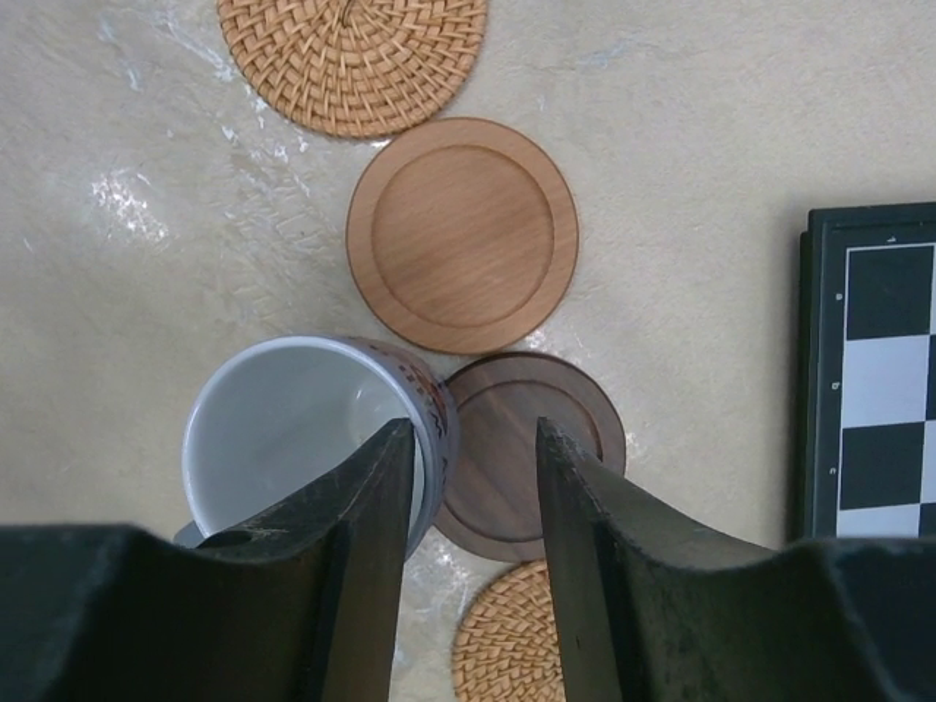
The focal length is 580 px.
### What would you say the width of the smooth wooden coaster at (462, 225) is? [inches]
3.5 inches

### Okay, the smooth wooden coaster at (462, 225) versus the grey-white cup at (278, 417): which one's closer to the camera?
the grey-white cup

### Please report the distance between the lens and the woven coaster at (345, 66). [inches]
8.2 inches

